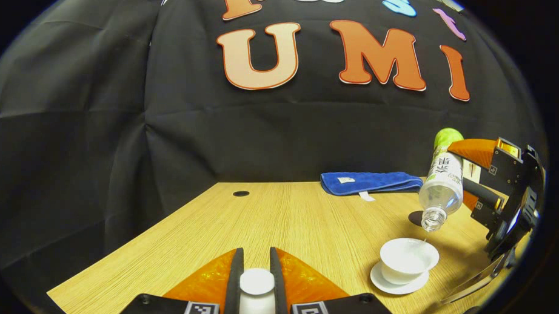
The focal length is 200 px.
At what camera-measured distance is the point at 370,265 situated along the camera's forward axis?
0.229m

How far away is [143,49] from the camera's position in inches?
20.94

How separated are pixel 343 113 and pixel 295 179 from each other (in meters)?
0.337

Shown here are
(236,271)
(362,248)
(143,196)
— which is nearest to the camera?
(236,271)

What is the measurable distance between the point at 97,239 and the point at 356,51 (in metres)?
1.112

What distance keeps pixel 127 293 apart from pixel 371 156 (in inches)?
31.20

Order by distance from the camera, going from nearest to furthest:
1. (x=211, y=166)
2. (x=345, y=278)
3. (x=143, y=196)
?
(x=345, y=278) → (x=143, y=196) → (x=211, y=166)

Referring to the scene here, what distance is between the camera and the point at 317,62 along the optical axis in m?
0.614

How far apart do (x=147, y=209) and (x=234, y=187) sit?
370 mm

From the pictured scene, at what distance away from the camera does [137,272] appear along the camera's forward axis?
0.178 metres

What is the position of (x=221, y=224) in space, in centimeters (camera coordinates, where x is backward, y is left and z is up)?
(-39.4, 12.6, -17.0)

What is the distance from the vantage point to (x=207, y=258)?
10.09 inches

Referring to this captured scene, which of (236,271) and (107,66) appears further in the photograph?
(107,66)

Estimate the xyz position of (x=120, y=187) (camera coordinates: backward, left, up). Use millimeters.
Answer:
(-472, 518, -106)

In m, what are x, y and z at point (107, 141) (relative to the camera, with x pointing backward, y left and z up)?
(-0.427, 0.531, 0.069)

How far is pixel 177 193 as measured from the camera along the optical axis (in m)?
0.724

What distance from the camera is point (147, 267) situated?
0.198 meters

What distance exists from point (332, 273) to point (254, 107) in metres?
0.629

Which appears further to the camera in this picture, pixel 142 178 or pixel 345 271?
pixel 142 178

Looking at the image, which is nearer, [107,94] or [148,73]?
[107,94]

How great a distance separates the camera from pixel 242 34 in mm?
610

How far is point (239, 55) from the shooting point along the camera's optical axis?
0.635 meters

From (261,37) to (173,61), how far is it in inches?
14.43
